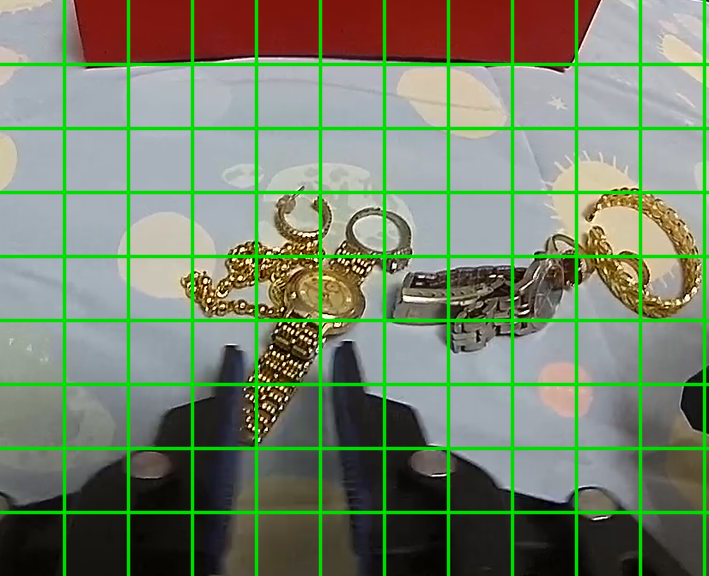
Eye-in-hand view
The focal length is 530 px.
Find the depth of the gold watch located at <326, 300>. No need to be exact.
15 centimeters
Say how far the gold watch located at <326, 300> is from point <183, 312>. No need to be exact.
4 centimeters
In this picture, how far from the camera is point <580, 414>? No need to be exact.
15 centimeters
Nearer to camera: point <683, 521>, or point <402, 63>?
Point <683, 521>
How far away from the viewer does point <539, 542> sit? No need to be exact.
7 centimeters
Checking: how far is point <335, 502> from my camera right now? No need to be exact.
12 centimeters
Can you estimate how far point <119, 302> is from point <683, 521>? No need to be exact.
19 centimeters
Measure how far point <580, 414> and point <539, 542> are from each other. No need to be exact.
9 centimeters
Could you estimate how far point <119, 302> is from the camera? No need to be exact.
14 centimeters
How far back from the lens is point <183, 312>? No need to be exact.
14 centimeters
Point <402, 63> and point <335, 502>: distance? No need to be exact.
18 centimeters
